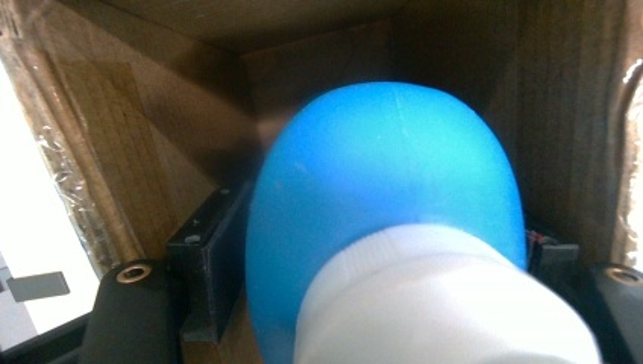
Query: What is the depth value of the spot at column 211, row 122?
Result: 0.123 m, roughly.
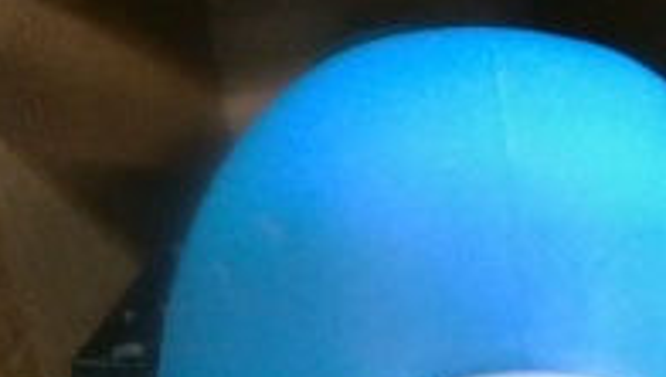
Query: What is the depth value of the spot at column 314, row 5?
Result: 0.210 m, roughly.
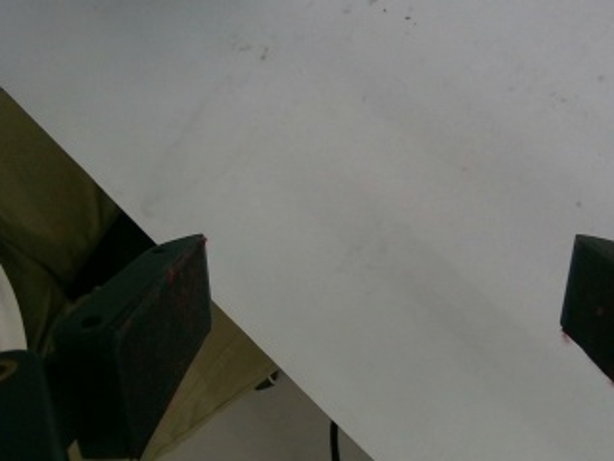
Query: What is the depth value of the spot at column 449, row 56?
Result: 0.265 m, roughly.
